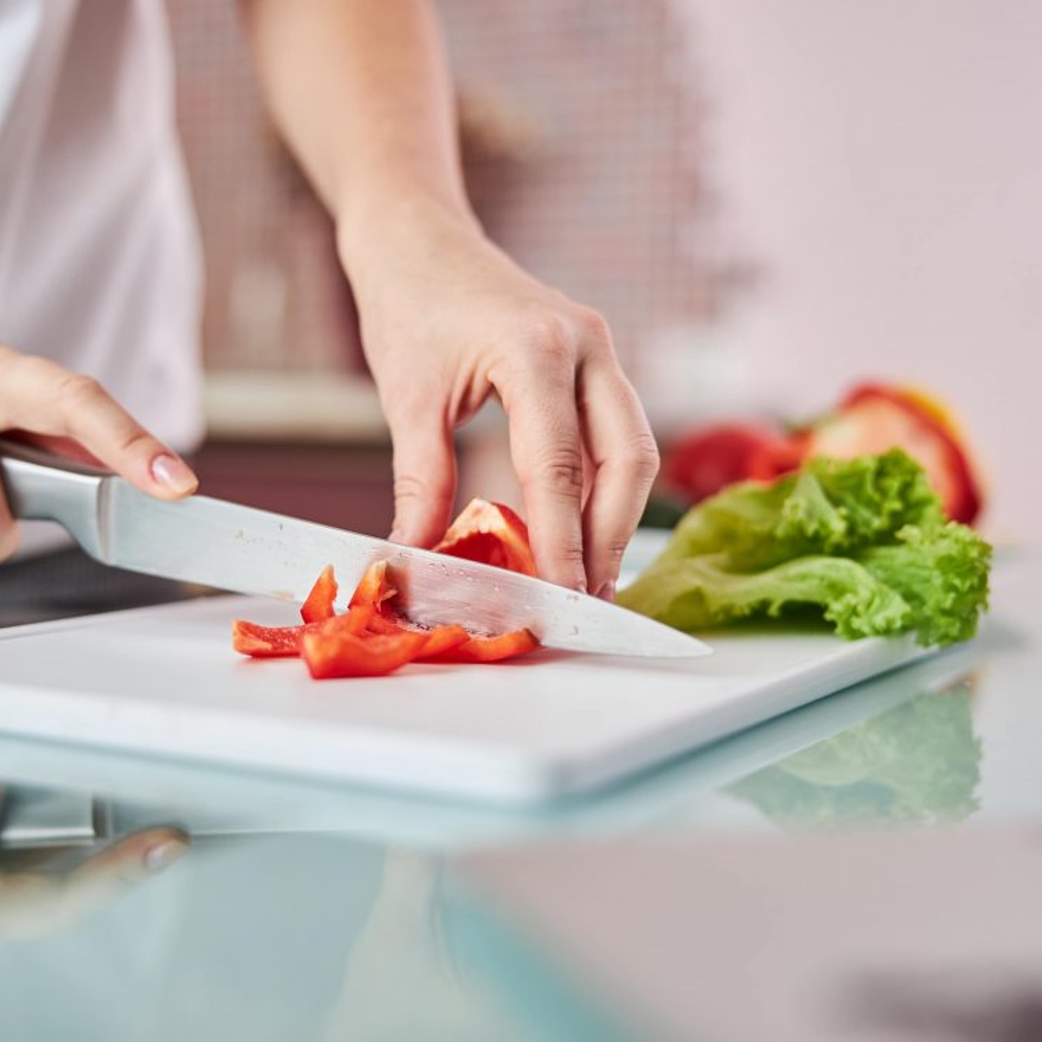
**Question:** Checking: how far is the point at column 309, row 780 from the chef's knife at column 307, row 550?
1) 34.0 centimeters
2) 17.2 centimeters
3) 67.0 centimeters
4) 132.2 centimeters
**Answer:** 2)

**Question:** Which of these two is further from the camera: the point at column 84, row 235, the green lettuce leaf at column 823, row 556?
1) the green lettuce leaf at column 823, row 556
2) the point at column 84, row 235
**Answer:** 2)

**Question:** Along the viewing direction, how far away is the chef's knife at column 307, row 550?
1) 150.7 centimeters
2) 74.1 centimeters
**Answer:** 2)

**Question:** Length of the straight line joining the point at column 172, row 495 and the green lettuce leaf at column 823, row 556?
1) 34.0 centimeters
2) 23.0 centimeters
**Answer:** 2)

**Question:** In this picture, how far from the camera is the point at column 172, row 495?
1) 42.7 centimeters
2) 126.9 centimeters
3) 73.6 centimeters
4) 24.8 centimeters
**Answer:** 3)

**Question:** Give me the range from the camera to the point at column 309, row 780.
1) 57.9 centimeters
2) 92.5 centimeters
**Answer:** 1)

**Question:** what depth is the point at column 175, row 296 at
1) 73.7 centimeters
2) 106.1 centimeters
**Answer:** 2)

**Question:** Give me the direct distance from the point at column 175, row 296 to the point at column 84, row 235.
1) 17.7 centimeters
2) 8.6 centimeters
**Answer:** 2)

